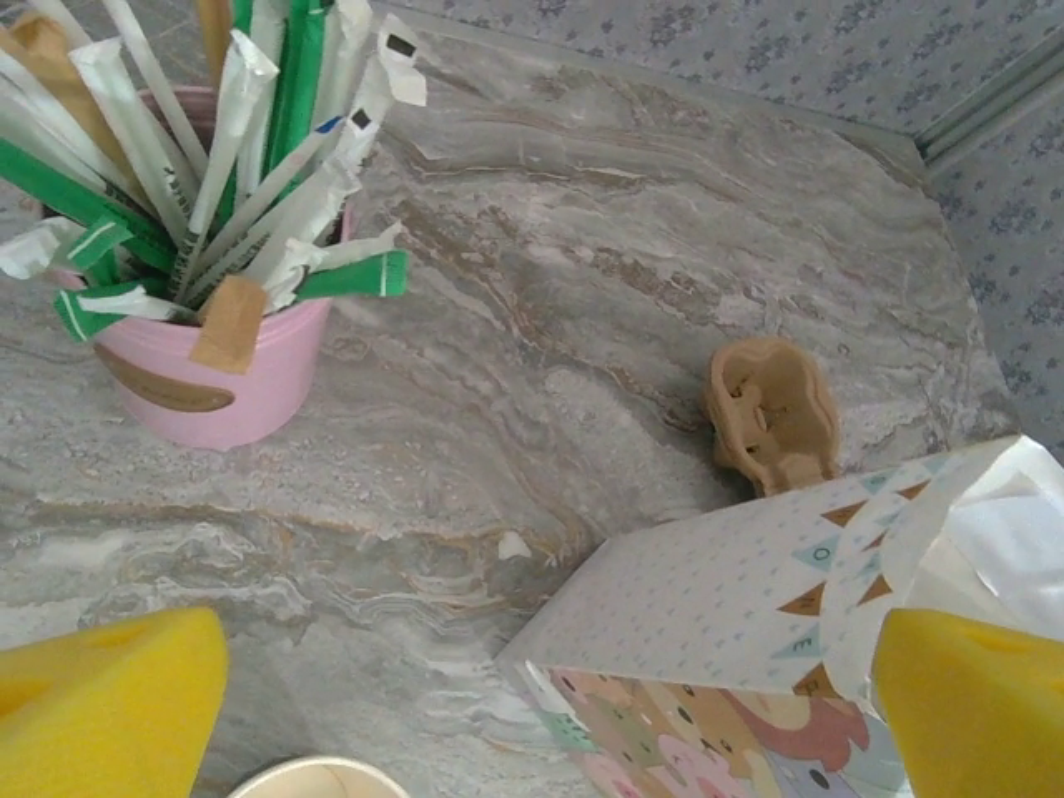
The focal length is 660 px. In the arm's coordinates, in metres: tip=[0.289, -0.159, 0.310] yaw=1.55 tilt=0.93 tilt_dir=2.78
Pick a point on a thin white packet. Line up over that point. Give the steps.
Thin white packet: at (250, 70)
Where the gripper would land: (320, 670)
Error right in the image ≈ -0.065 m
Error up in the image ≈ 0.166 m
Image right, in the arm's axes = (cos(yaw), sin(yaw)) = (cos(1.55), sin(1.55)) = (0.021, 1.000)
Image up, in the arm's axes = (-sin(yaw), cos(yaw)) = (-1.000, 0.021)
Move = error right · image right + error up · image up = -0.065 · (0.021, 1.000) + 0.166 · (-1.000, 0.021) = (-0.167, -0.062) m
New position = tip + move = (0.289, -0.159) + (-0.167, -0.062) = (0.122, -0.221) m
Length of the move = √((-0.167)² + (-0.062)²) = 0.178 m
Lined up already (within 0.02 m)? 0.178 ≥ 0.02, so no
